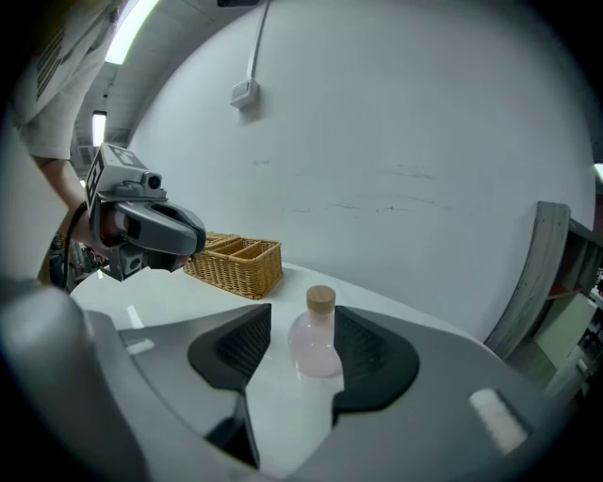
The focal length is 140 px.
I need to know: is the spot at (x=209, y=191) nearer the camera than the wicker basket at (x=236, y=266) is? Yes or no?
No.
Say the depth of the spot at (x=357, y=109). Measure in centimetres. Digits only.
28.7
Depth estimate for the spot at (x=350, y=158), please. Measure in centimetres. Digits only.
33.4
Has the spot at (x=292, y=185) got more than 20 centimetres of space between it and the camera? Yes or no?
Yes.
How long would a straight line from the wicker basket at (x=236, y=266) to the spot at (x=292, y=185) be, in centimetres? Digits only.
27.6
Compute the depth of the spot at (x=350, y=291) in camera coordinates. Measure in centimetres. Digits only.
35.0
